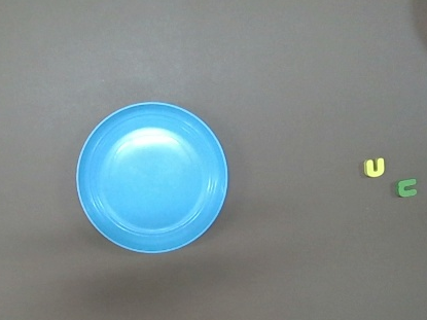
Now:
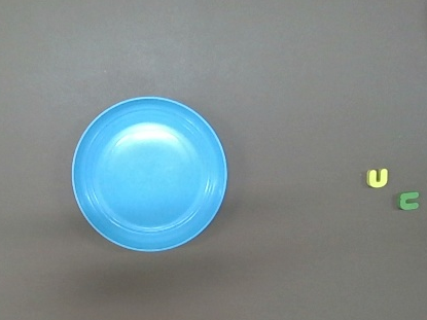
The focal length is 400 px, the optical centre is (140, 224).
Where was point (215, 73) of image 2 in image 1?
[210, 76]
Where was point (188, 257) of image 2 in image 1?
[195, 257]
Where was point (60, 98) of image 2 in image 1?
[60, 109]
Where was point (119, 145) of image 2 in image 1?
[121, 151]
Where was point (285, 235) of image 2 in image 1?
[288, 229]
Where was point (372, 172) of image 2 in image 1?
[369, 162]
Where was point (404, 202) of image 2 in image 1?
[403, 189]
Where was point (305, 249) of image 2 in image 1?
[308, 242]
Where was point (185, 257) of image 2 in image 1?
[192, 257]
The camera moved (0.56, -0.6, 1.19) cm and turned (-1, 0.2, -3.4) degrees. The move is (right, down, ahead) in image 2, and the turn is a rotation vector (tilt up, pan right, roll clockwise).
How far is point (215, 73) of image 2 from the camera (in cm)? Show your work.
Same point in image 1: (210, 76)
Lens distortion: small
Without the rotation = (210, 76) rotated by (1, -0.2, 3.4) degrees = (218, 73)
Shift in x = 218 - 215 = 3 px, too small to triangulate
Depth: about 50.0 cm
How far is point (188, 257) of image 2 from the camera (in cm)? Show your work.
Same point in image 1: (195, 257)
Lens distortion: small
Without the rotation = (195, 257) rotated by (1, -0.2, 3.4) degrees = (192, 253)
Shift in x = 192 - 188 = 4 px, too small to triangulate
Depth: about 55.6 cm
